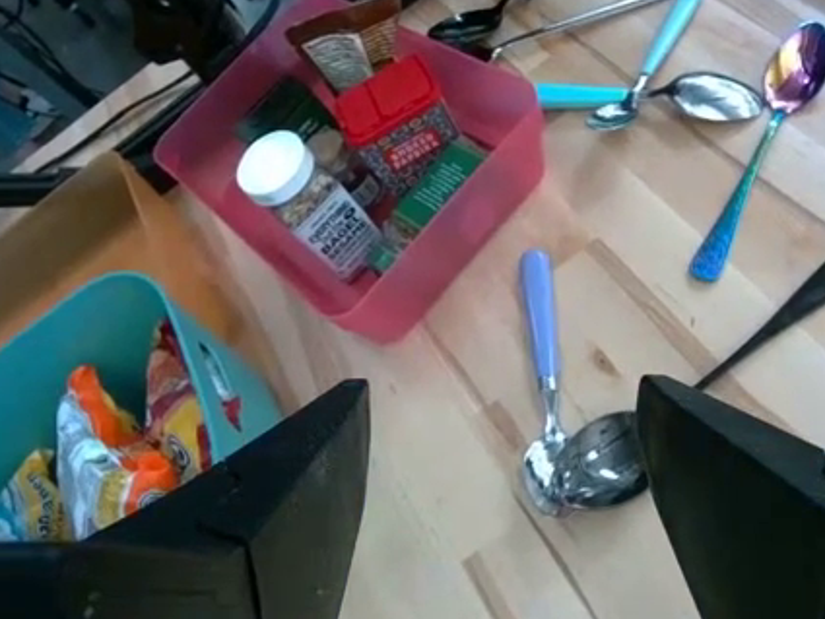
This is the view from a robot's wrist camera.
If the white-capped jar at 276,163 were pushed a little toward the left edge of the frame, would it get farther from the centre? Format: JSON
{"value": "yes"}
To close the sideways distance to the iridescent spoon at 802,57, should the arm shift left or right as seen by the wrist camera? Format: JSON
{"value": "right"}
Does dragging the periwinkle handle at 542,328 leftward take it away from the middle of the image? Format: JSON
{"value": "no"}
Moving the periwinkle handle at 542,328 away from the photo's centre by pushing: which side is the pusher on, left or right? Format: JSON
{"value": "left"}
If you had to point to where the iridescent spoon at 802,57 is, would you point left or right of centre? Format: JSON
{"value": "right"}
With 12 o'clock as straight ahead, which is closer to the direction of the black-handled utensil at 792,309 for a viewer in front of the camera looking back at it: 3 o'clock or 9 o'clock? Format: JSON
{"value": "9 o'clock"}
